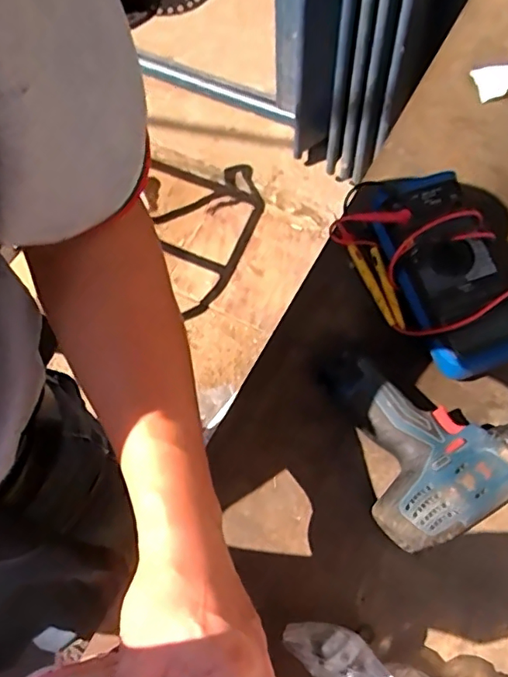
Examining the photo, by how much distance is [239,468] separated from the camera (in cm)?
48.7

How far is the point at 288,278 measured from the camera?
1.471 metres

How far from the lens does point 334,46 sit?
1.255 metres

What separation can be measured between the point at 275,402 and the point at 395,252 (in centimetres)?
18.3

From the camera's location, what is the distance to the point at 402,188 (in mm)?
553

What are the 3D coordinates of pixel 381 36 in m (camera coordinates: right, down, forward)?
(0.269, -0.616, 1.222)

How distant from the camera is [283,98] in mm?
1556

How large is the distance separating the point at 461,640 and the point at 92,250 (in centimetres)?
40.6

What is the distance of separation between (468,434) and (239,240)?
1.220 meters

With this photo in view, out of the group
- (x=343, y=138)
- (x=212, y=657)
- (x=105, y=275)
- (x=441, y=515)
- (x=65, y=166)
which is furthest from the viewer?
(x=343, y=138)

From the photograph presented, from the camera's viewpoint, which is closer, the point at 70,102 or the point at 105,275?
the point at 70,102

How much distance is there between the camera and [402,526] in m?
0.402

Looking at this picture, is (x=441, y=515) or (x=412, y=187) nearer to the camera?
(x=441, y=515)

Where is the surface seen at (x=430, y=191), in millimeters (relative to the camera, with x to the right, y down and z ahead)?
(170, -136, 539)

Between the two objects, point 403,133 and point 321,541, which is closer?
point 321,541

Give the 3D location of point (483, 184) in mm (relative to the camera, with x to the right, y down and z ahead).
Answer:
(247, -159, 599)

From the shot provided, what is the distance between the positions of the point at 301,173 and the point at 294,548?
1.276 meters

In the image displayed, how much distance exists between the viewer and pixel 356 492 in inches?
17.87

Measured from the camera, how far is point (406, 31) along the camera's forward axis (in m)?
1.199

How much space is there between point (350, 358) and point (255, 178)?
3.857ft

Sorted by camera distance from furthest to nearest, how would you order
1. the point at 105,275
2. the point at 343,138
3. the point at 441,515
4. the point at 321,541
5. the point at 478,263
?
the point at 343,138
the point at 478,263
the point at 321,541
the point at 441,515
the point at 105,275

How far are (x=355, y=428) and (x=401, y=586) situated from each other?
0.140 metres

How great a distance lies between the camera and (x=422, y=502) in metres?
0.409
